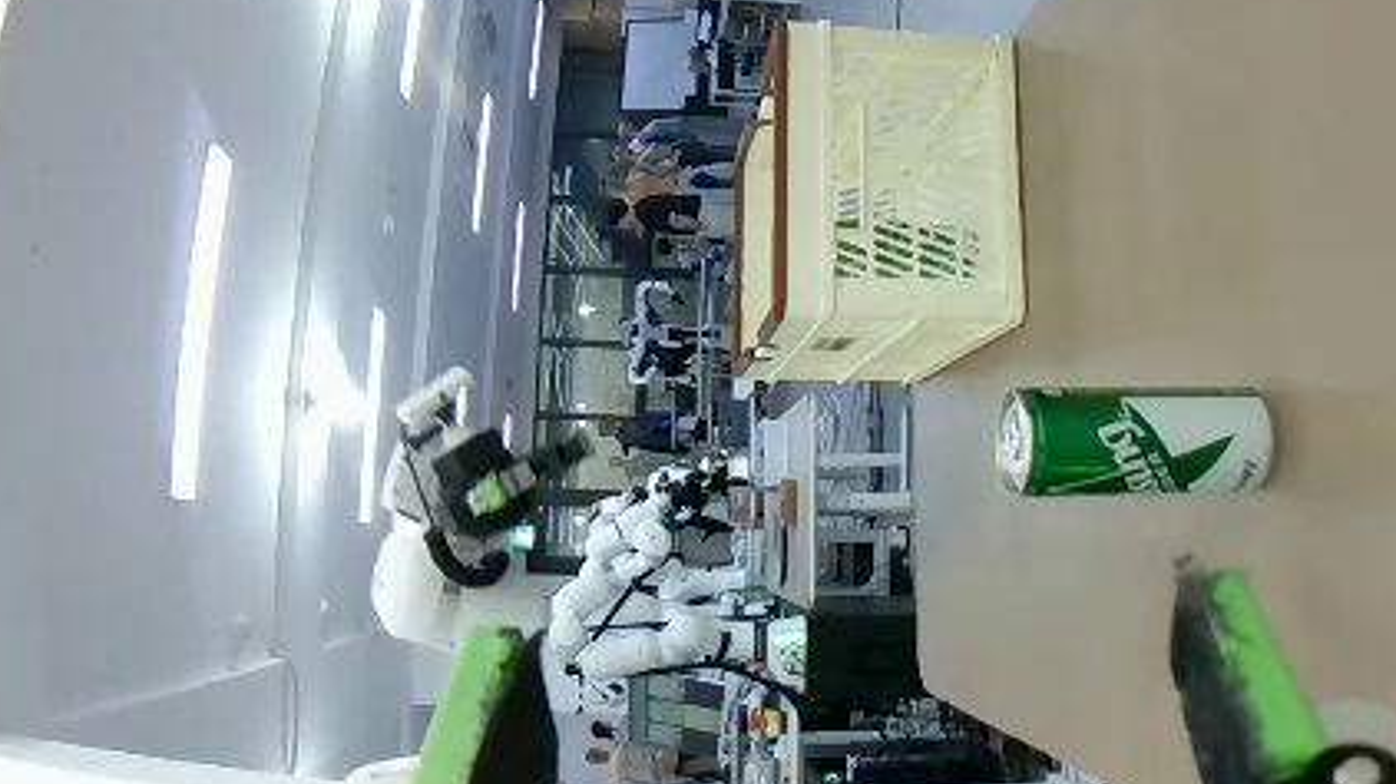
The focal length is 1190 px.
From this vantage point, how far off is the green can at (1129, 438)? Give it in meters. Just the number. 0.556
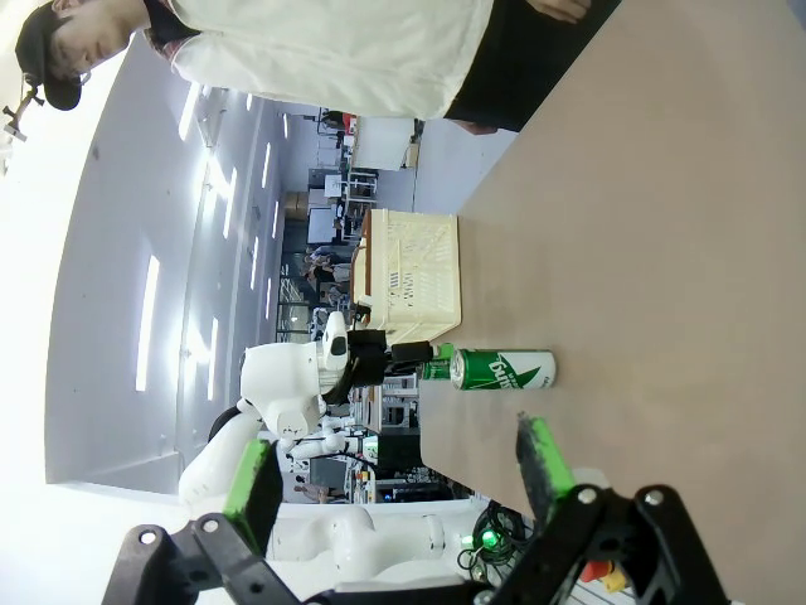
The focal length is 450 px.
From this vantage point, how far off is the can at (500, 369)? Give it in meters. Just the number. 0.556
